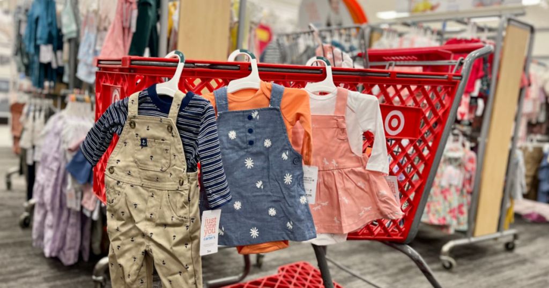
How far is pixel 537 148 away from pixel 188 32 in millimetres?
4840

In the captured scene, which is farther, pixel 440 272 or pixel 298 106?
pixel 440 272

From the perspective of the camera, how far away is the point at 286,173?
125 centimetres

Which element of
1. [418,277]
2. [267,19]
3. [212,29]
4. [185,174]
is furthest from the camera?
[267,19]

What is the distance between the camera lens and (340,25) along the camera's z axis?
181 inches

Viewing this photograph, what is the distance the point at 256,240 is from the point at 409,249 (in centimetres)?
59

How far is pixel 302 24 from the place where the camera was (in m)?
4.88

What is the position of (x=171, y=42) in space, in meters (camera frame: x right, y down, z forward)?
(-0.61, -0.60, 2.66)

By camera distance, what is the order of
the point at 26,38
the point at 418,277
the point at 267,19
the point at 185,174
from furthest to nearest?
the point at 267,19
the point at 26,38
the point at 418,277
the point at 185,174

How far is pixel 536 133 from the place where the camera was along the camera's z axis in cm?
579

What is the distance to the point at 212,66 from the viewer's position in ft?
4.00

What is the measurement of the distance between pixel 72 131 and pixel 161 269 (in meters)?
1.77

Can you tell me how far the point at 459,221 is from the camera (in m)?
3.59

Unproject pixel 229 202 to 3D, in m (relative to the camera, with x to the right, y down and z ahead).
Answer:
(-0.12, 0.15, 1.19)

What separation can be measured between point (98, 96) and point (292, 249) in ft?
7.87

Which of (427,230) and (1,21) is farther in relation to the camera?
(1,21)

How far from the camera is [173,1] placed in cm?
276

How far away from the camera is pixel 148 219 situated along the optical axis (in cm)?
119

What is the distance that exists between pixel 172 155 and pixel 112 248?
320 millimetres

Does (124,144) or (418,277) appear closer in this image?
(124,144)

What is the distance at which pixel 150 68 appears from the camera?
1194 millimetres

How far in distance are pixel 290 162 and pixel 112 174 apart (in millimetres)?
482

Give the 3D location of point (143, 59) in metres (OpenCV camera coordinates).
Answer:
(-0.34, -0.22, 1.18)
